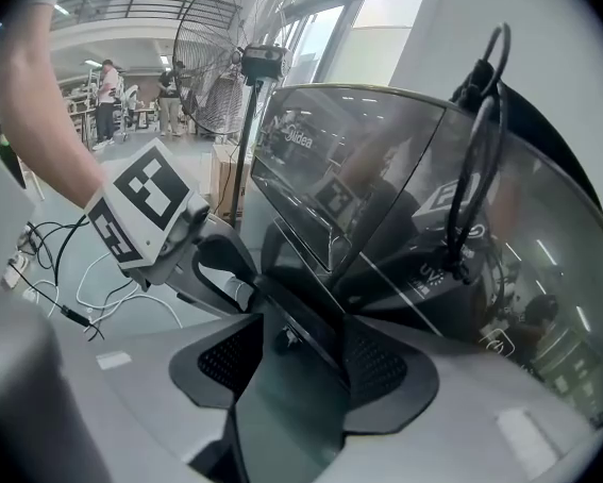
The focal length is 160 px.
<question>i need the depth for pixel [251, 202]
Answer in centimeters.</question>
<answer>about 21.6 centimeters</answer>
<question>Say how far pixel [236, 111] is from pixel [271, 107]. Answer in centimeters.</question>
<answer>about 349.5 centimeters</answer>
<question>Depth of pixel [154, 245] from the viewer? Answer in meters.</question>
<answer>about 0.090 meters</answer>
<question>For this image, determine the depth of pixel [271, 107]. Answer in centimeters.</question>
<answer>about 15.1 centimeters</answer>
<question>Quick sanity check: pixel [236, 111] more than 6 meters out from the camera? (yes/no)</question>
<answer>no</answer>
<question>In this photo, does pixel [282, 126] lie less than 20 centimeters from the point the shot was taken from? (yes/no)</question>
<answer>yes</answer>
